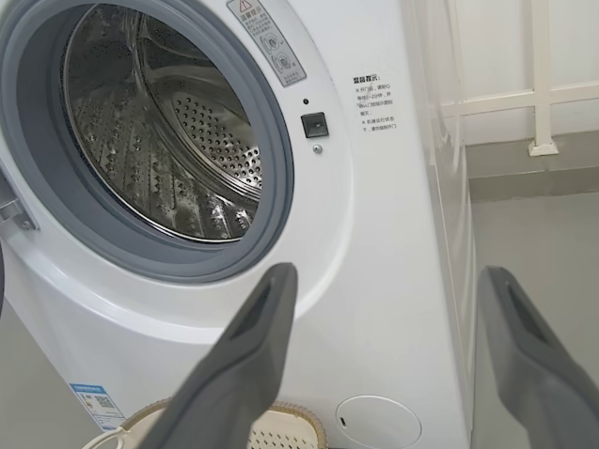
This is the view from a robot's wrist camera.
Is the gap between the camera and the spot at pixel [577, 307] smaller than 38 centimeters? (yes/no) no
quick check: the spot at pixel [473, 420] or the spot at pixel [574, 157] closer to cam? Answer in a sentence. The nearer one is the spot at pixel [473, 420].
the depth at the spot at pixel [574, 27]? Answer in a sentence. It's roughly 96.0 centimeters from the lens.
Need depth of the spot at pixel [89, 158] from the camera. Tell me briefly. Around 61.7 centimeters.
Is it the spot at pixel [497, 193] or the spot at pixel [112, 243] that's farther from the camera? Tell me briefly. Probably the spot at pixel [497, 193].
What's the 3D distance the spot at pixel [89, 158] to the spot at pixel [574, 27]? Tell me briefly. Roughly 101.4 centimeters in a straight line.
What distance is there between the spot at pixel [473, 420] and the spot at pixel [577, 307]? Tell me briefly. Around 28.1 centimeters, point to point.
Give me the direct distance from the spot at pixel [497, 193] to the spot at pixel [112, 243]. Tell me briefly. ~87.2 centimeters
